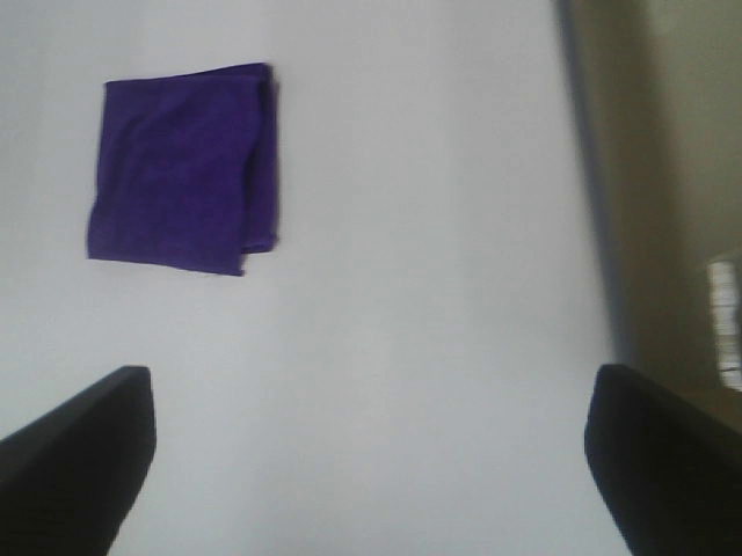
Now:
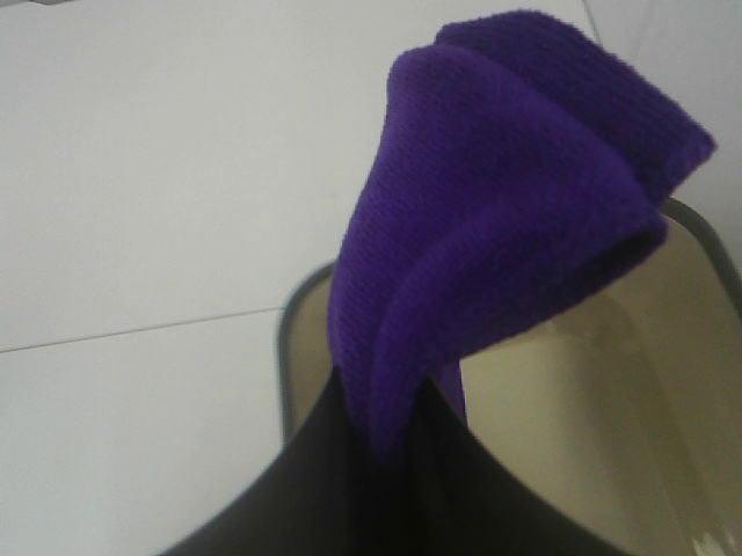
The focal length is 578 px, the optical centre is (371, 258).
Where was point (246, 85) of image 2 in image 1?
out of view
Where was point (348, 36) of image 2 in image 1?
out of view
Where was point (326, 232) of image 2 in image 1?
out of view
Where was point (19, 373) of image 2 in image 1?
out of view
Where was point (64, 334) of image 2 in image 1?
out of view
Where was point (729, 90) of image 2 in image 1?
out of view
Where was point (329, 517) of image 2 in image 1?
on the gripper
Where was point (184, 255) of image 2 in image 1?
out of view
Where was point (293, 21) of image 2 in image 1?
out of view
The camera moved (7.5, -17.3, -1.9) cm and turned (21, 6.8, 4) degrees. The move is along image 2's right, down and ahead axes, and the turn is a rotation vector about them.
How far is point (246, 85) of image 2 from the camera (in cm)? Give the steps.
Same point in image 1: out of view, so can't triangulate
Estimated depth ≈ 56.9 cm
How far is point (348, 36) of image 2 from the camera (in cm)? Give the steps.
Same point in image 1: out of view, so can't triangulate
Estimated depth ≈ 56.6 cm
